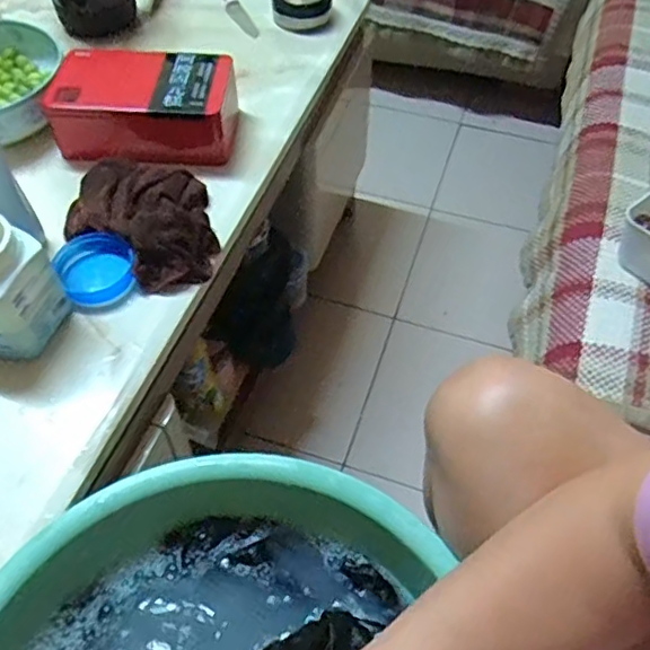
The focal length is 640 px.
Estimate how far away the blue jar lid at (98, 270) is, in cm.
65.0
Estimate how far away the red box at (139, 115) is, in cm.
76.8
